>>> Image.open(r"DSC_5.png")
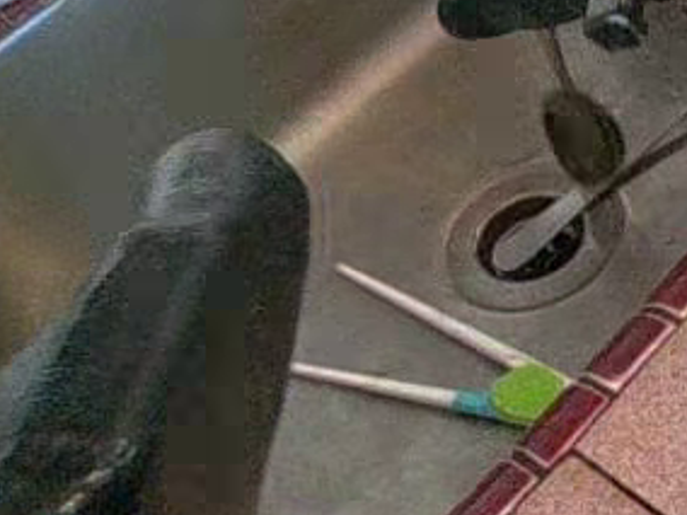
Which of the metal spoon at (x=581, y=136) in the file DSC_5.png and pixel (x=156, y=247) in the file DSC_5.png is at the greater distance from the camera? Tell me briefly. The metal spoon at (x=581, y=136) in the file DSC_5.png is deeper.
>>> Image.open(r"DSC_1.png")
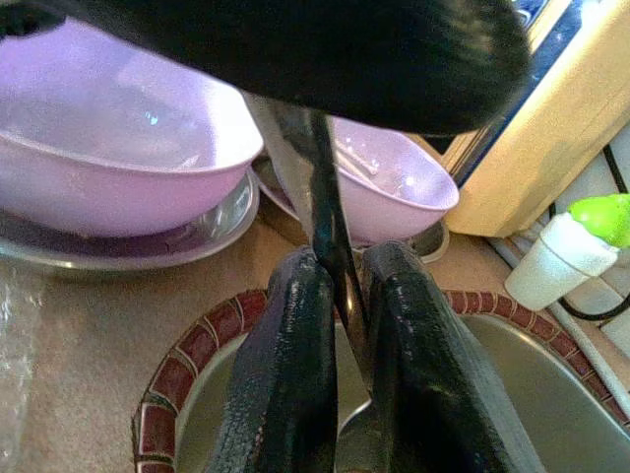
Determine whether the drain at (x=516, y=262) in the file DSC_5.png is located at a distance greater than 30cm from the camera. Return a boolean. true
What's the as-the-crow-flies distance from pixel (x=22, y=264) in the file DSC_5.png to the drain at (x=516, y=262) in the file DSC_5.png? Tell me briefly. roughly 20.7cm
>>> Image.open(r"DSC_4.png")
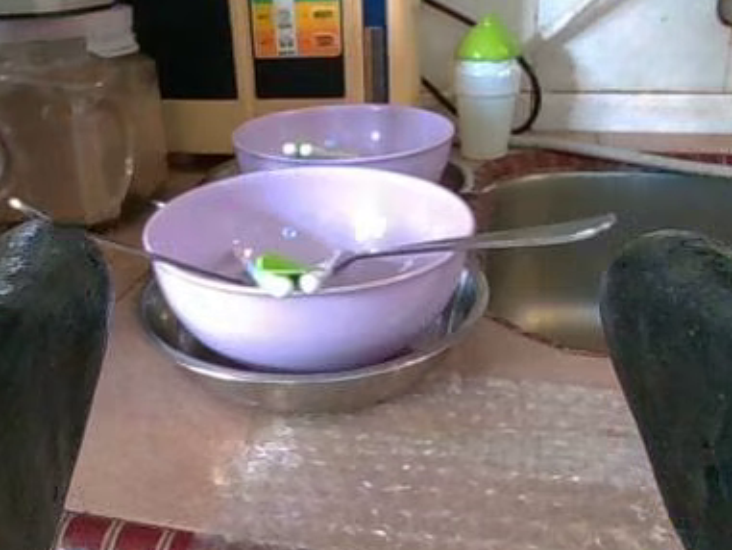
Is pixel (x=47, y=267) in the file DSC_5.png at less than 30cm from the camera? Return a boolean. false
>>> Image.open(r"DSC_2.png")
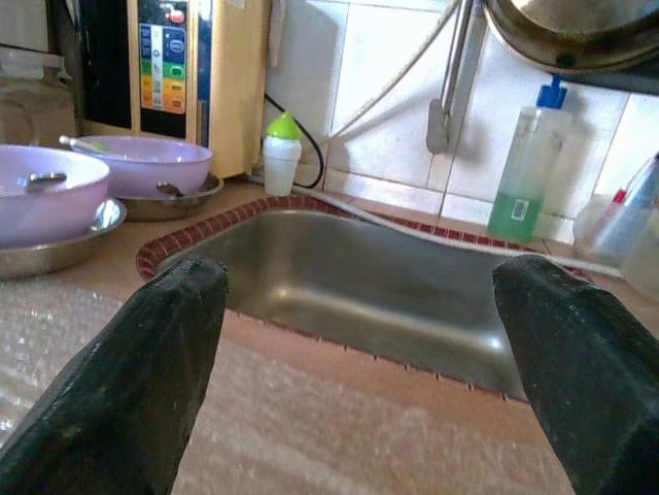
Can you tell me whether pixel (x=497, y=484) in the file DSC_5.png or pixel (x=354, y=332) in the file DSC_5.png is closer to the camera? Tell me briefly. pixel (x=497, y=484) in the file DSC_5.png
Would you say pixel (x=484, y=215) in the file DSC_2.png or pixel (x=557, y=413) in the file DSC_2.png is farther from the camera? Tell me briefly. pixel (x=484, y=215) in the file DSC_2.png
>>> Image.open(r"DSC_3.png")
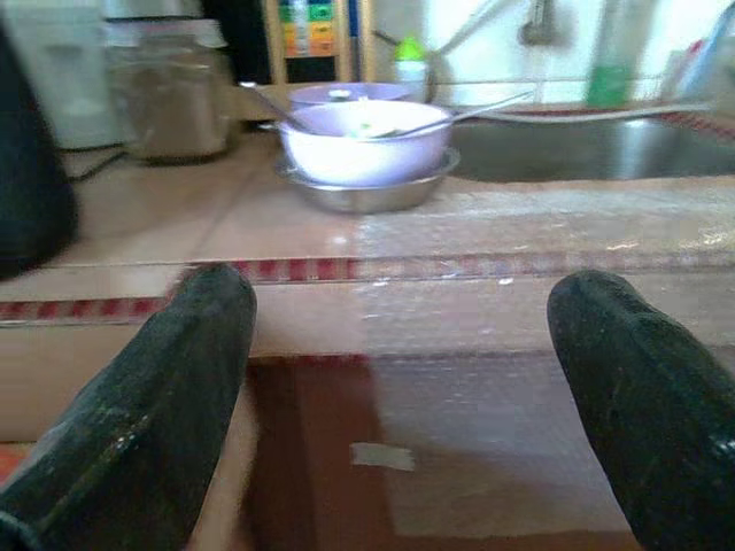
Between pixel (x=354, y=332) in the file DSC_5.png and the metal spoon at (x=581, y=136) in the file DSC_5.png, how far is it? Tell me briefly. It's about 13.3cm.
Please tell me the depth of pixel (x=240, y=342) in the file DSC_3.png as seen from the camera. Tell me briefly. Roughly 9.2cm.
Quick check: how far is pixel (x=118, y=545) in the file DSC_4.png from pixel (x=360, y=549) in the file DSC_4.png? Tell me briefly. approx 8.6cm
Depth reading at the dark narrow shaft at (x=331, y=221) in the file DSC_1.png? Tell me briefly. Close to 7.8cm.
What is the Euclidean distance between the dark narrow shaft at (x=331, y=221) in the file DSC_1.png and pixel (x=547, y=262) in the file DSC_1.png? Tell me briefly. Best guess: 30.4cm.
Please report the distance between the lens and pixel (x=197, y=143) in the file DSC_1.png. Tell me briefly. 22.2cm.
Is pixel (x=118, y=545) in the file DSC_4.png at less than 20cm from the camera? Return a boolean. false
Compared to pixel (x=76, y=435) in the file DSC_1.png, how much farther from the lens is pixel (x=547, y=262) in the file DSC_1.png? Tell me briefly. Looks like 19.1cm.
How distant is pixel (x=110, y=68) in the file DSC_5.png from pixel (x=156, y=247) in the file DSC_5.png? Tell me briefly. I get 38.3cm.
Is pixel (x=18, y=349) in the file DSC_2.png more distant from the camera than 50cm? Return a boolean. false
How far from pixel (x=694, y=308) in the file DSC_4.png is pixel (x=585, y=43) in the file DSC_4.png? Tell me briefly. My estimate is 67.0cm.
